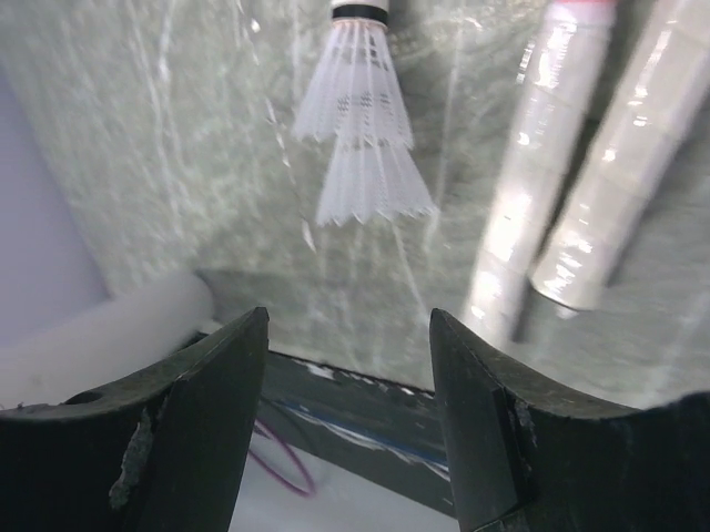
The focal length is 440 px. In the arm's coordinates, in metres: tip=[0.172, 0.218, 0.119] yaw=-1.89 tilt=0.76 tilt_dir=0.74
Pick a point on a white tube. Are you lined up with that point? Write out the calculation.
White tube: at (663, 85)
Spot straight below the gripper: (491, 217)
Offset right in the image: about 0.060 m
Offset up in the image: about 0.070 m
Image right, in the arm's axes = (cos(yaw), sin(yaw)) = (cos(-1.89), sin(-1.89)) = (-0.314, -0.949)
Image up, in the arm's axes = (-sin(yaw), cos(yaw)) = (0.949, -0.314)
Move = offset right * image right + offset up * image up = 0.060 * (-0.314, -0.949) + 0.070 * (0.949, -0.314) = (0.048, -0.079) m
Goal = tip + move = (0.172, 0.218) + (0.048, -0.079) = (0.220, 0.139) m
Length of the move = sqrt(0.048^2 + (-0.079)^2) = 0.092 m
Lined up (within 0.02 m)? 0.092 >= 0.02, so no
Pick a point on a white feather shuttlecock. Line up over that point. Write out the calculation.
White feather shuttlecock: at (373, 180)
Spot straight below the gripper: (491, 217)
Offset right in the image: about -0.047 m
Offset up in the image: about 0.018 m
Image right, in the arm's axes = (cos(yaw), sin(yaw)) = (cos(-1.89), sin(-1.89)) = (-0.314, -0.949)
Image up, in the arm's axes = (-sin(yaw), cos(yaw)) = (0.949, -0.314)
Move = offset right * image right + offset up * image up = -0.047 * (-0.314, -0.949) + 0.018 * (0.949, -0.314) = (0.032, 0.039) m
Goal = tip + move = (0.172, 0.218) + (0.032, 0.039) = (0.204, 0.257) m
Length of the move = sqrt(0.032^2 + 0.039^2) = 0.050 m
Lined up to begin with (within 0.02 m)? 0.050 >= 0.02, so no
